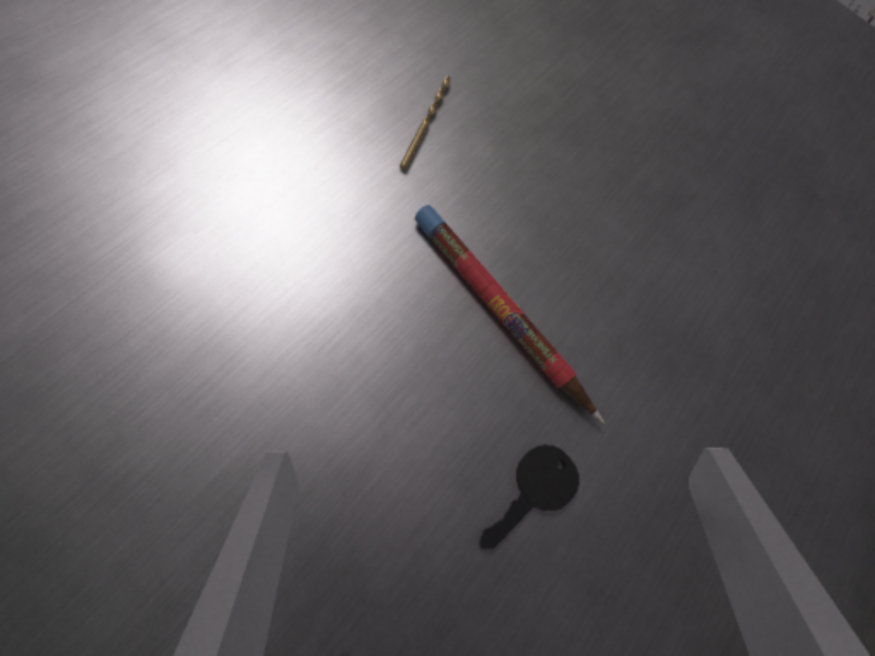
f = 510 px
How far to the left or right of where the gripper is pointing is the key at pixel [535, 491] in centimetres? Roughly is fine. Number only. Positive means right. 3
Before grasping the drill bit at pixel [422, 127], does the gripper need to go left? Return a boolean. true
How far is the drill bit at pixel [422, 127] beyond where the jaws currently end, along the gripper axis in centimetres? Roughly is fine. Number only. 19
Does the direction the gripper faces take it within 2cm of the pen at pixel [505, 308]? Return a boolean. false
